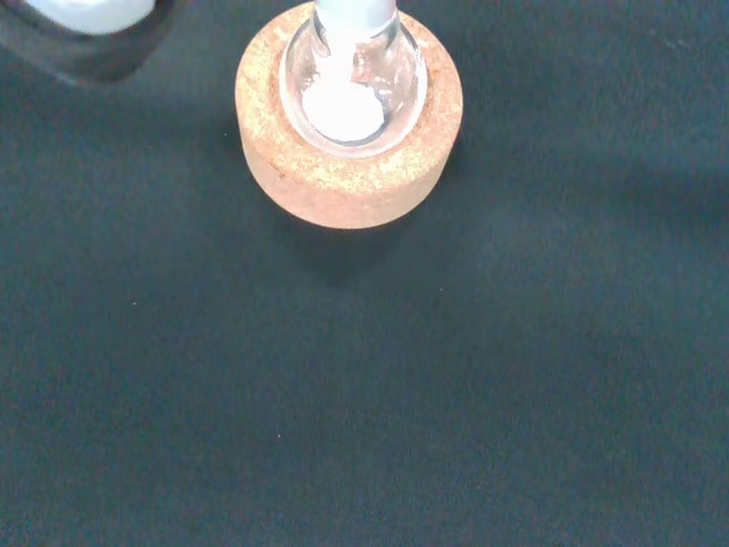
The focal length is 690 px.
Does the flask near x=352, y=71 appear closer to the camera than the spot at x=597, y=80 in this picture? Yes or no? yes
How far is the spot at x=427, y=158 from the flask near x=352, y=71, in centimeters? 3.8
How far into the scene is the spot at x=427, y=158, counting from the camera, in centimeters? 23.6
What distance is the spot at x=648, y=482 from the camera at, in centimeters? 23.7
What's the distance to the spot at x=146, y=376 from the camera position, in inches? 9.1
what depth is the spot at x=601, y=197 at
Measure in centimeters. 27.1
